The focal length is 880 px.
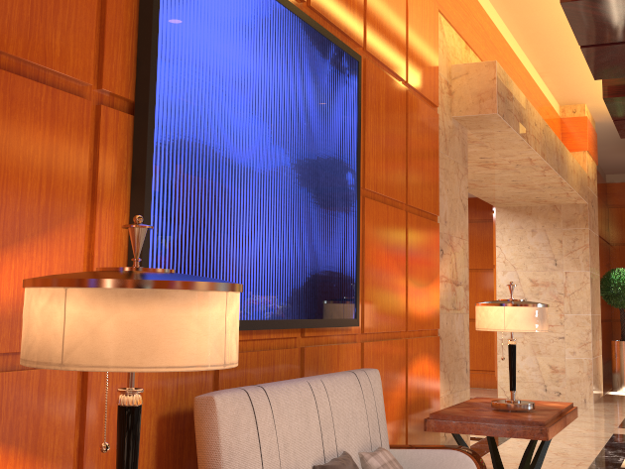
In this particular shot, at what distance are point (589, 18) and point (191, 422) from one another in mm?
4402

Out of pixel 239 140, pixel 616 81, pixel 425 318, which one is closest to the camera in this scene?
pixel 239 140

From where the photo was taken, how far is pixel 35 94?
2.44 m

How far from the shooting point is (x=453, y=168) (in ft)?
22.8

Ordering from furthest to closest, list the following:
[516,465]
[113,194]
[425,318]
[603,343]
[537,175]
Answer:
[603,343], [537,175], [516,465], [425,318], [113,194]

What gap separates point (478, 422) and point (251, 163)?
248 centimetres

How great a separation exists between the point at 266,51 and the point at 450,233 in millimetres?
3456

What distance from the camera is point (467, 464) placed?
13.5 ft

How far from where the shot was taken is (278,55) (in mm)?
3780

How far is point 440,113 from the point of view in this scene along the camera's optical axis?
6.62m

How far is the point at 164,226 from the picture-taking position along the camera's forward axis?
2940 mm

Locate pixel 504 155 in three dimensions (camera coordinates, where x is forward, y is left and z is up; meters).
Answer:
(8.61, -1.88, 0.78)

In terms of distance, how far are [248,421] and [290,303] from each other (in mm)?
909

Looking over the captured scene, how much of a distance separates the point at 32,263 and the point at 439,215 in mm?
4446

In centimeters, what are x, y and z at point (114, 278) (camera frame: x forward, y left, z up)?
(166, 37, -8)

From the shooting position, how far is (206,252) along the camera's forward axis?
10.5ft

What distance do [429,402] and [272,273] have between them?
2.65 meters

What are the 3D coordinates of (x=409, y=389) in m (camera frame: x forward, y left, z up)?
(5.58, -0.60, -0.97)

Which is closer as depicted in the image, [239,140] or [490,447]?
[239,140]

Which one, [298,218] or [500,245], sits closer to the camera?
[298,218]

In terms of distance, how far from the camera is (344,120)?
177 inches

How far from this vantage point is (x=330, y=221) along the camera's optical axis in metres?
4.30
